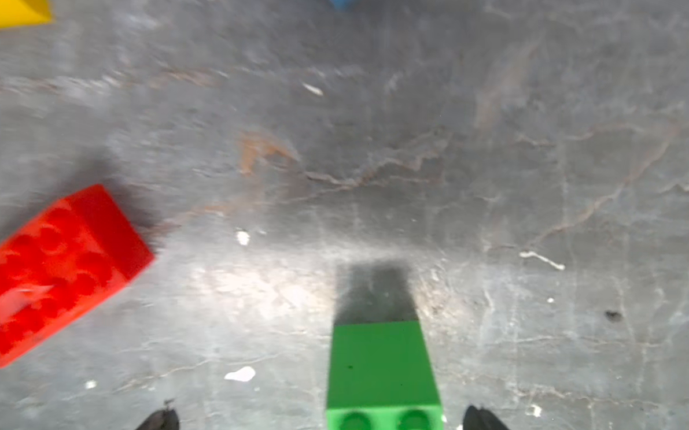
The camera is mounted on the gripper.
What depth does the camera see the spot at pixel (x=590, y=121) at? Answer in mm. roughly 120 mm
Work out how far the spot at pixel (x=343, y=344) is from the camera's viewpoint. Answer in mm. roughly 133 mm
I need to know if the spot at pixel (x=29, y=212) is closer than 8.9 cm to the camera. nope
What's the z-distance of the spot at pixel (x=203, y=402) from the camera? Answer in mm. roughly 156 mm
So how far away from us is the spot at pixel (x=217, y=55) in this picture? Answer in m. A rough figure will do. roughly 0.12 m
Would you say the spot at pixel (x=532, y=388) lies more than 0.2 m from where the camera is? nope
